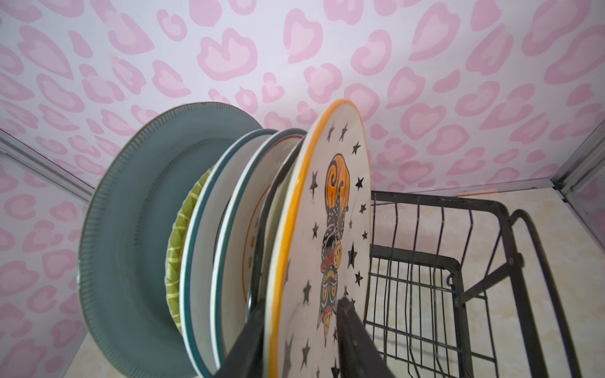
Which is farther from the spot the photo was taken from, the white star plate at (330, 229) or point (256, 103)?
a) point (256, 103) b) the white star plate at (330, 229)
a
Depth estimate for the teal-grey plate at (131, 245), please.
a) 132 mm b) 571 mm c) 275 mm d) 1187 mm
a
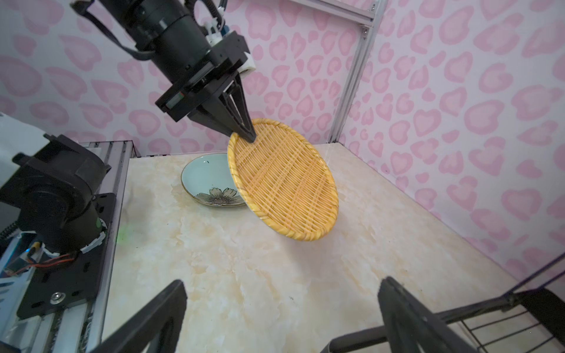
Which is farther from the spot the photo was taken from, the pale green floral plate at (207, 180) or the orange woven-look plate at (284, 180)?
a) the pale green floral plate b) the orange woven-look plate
a
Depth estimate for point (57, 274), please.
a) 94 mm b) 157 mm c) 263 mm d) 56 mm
c
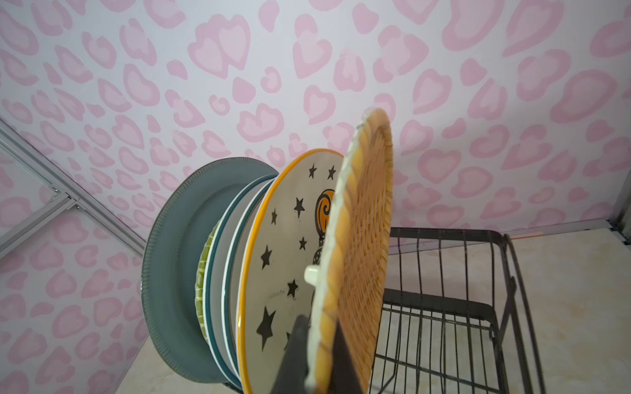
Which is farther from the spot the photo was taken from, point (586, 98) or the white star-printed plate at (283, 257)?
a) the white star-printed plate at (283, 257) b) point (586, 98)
b
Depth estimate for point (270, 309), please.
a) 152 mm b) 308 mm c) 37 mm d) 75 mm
a
